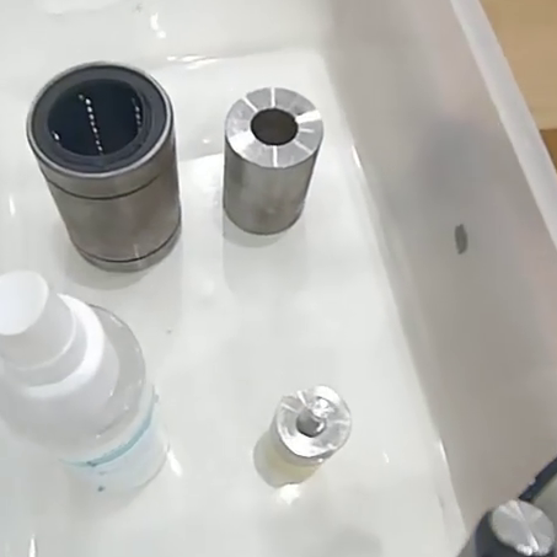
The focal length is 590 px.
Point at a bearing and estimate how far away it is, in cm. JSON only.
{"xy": [103, 183], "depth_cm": 20.1}
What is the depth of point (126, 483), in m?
0.218
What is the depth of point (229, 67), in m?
0.300
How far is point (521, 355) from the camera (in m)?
0.182
